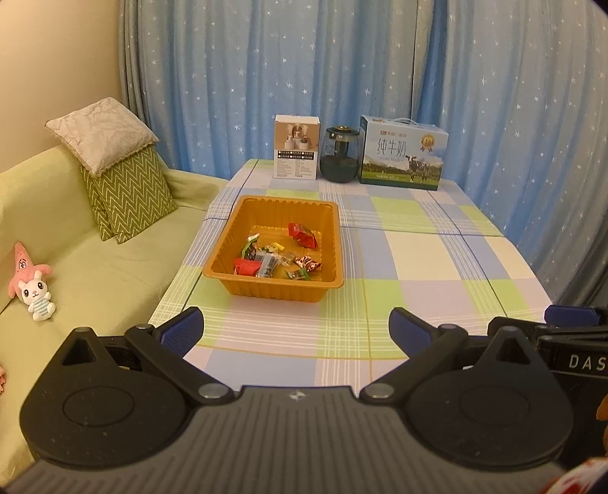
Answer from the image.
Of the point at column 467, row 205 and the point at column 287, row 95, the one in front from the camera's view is the point at column 467, row 205.
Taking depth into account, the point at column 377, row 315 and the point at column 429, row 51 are ninety-five centimetres apart.
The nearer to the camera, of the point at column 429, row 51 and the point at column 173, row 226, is the point at column 429, row 51.
